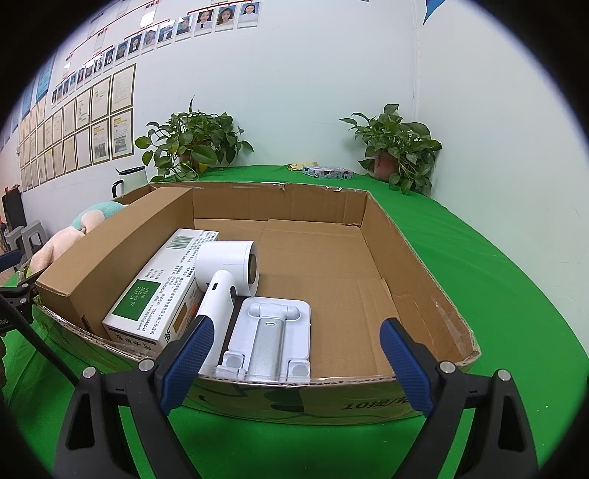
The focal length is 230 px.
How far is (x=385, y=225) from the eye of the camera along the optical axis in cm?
28.4

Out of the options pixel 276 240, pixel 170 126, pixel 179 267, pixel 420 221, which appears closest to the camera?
pixel 179 267

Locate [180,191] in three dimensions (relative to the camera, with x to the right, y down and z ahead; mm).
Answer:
(-166, -91, 285)

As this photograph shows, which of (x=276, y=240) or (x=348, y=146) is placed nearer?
(x=276, y=240)

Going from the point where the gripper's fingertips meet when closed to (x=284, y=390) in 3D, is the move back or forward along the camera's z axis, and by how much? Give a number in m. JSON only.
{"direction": "back", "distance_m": 0.038}

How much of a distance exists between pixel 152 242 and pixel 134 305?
8.5 cm

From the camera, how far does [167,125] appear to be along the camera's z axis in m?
0.819

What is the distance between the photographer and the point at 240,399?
10.1cm

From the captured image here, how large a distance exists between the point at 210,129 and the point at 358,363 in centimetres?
103.1

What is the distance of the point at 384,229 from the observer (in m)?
0.286

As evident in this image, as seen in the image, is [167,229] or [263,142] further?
[263,142]

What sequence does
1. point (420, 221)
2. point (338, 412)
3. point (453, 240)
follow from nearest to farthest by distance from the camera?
point (338, 412)
point (453, 240)
point (420, 221)

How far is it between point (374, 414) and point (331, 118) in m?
1.170

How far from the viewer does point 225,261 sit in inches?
7.71

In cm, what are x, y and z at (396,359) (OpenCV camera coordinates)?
(4.4, 4.6, 8.5)

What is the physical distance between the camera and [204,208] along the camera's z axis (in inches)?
16.14

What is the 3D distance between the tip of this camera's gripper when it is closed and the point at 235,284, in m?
0.087

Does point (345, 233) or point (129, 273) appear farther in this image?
point (345, 233)

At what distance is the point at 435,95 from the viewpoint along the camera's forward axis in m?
0.661

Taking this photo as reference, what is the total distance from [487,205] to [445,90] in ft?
1.729

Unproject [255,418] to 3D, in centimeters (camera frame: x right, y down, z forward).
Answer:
(-2.8, 11.1, 12.3)

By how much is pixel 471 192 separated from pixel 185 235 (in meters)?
0.791

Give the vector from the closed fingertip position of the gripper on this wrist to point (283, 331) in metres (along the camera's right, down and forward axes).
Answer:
(-0.011, 0.024, 0.042)

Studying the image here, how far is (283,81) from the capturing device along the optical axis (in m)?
0.882

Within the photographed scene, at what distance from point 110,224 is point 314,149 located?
1056mm

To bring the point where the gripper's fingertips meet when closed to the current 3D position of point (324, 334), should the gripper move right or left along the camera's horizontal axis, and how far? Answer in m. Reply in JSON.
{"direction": "right", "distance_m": 0.025}

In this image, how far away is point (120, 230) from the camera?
0.168m
